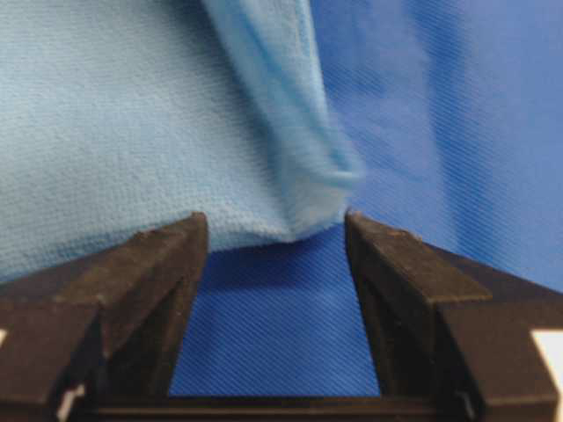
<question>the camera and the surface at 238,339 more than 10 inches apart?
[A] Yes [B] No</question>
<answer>B</answer>
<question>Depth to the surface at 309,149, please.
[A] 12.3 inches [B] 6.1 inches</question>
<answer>B</answer>
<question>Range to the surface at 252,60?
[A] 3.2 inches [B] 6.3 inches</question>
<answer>B</answer>
